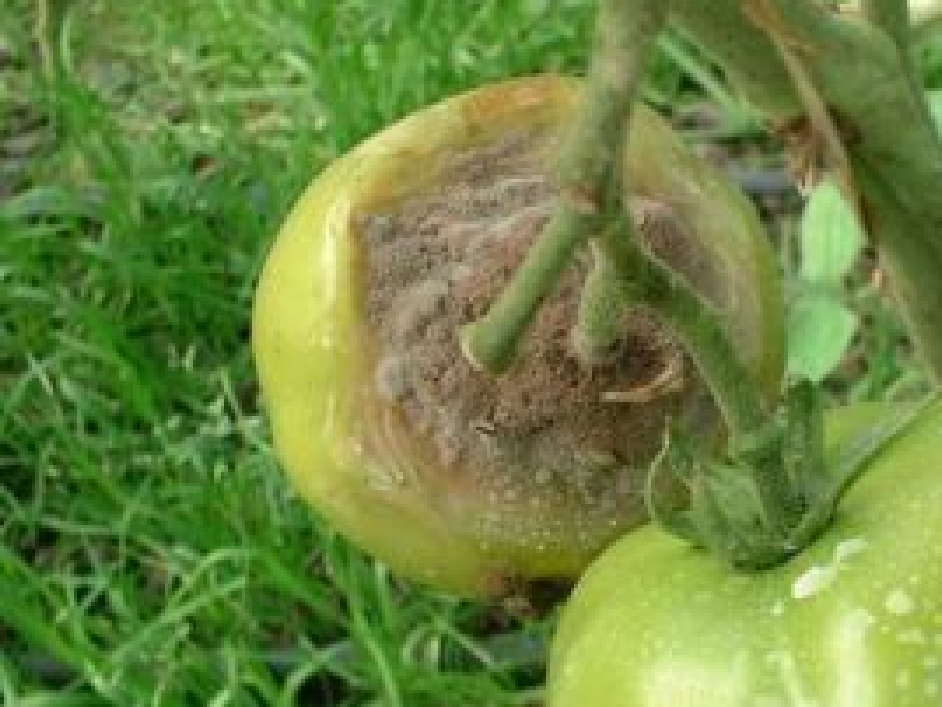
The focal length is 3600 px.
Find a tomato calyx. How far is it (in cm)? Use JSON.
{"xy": [744, 495], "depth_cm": 44.1}
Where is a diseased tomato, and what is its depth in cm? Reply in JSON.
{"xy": [407, 365], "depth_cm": 45.4}
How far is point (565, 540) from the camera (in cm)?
45.5
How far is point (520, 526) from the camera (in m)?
0.452
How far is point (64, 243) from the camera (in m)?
0.952
